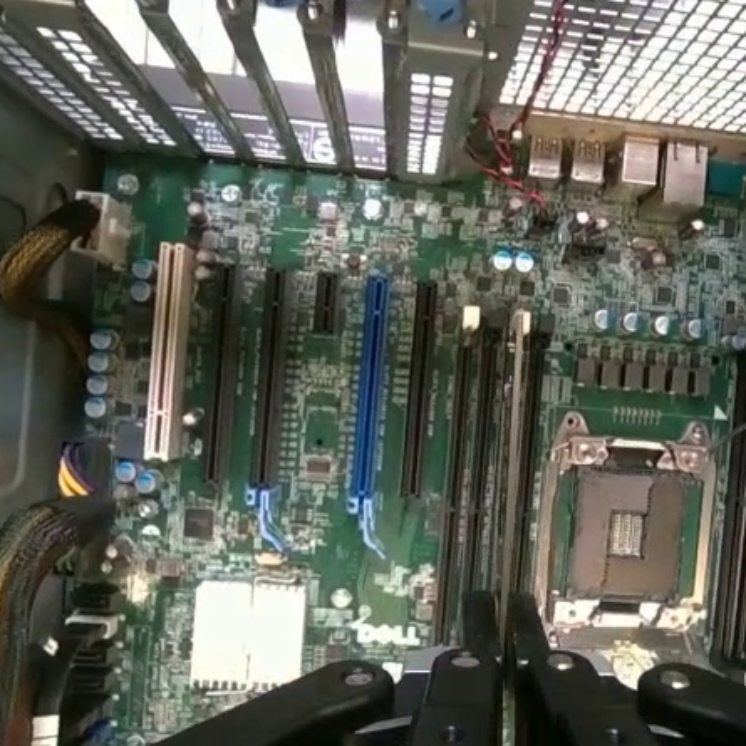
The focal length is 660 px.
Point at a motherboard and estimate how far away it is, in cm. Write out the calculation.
Pixel: (376, 401)
Endpoints: (113, 456), (735, 460)
Span in pixels = sqrt((735 - 113)^2 + (460 - 456)^2) = 622 px
True span: about 26.5 cm
Depth = focal length * true span / span in pixels = 660 * 26.5 / 622 = 28.1 cm
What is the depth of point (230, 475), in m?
0.275
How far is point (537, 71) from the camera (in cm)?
21.6
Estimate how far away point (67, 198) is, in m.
0.257
